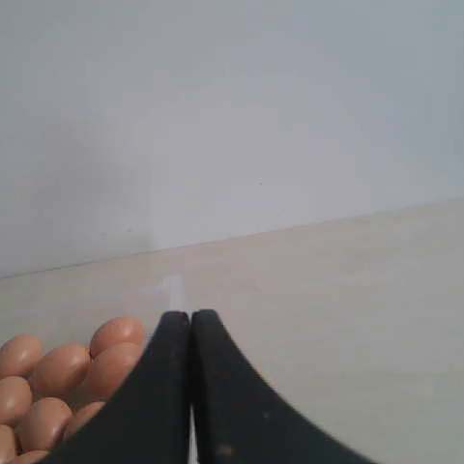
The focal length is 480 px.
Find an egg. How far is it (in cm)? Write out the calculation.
Pixel: (60, 366)
Edge pixels: (46, 354), (71, 388)
Apparent span = √((71 − 46)² + (388 − 354)²) = 42 px
Physical span ≈ 4.0 cm
Distance from the camera = focal length × physical span ÷ apparent span = 480 × 4.0 ÷ 42 = 45.7 cm
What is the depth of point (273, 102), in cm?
63.3
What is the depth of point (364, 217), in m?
0.711
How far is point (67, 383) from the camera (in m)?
0.442
